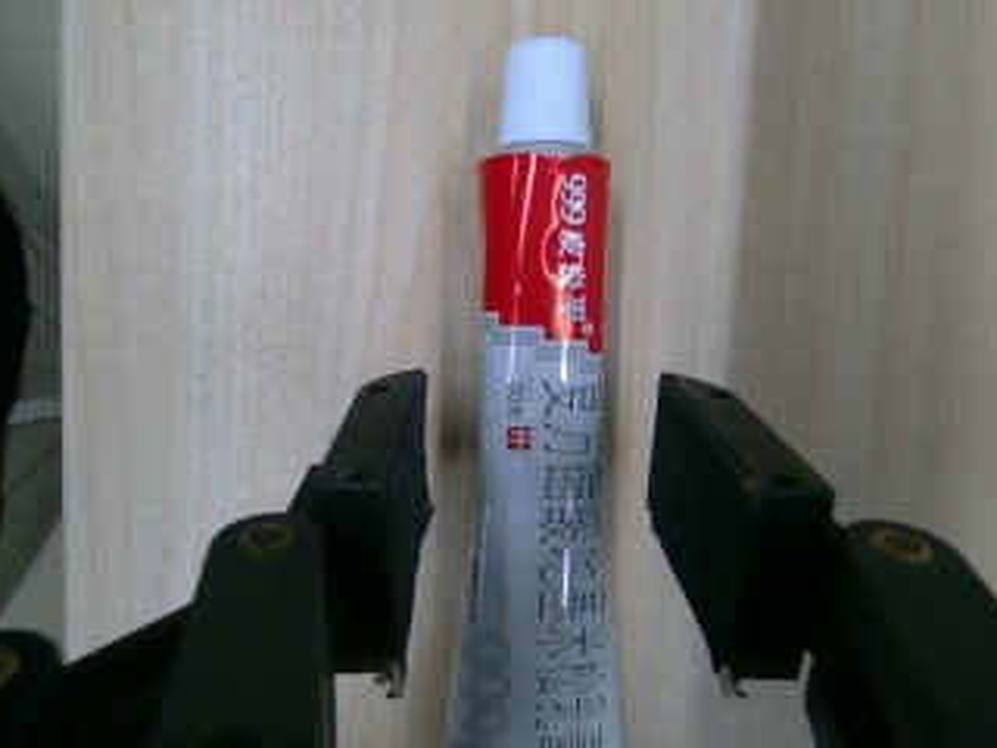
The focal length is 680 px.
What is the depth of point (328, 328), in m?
0.120
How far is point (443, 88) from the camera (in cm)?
11.7
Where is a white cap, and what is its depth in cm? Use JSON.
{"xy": [543, 88], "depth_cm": 10.3}
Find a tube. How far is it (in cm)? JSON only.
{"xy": [534, 659], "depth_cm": 10.9}
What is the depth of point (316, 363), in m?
0.120
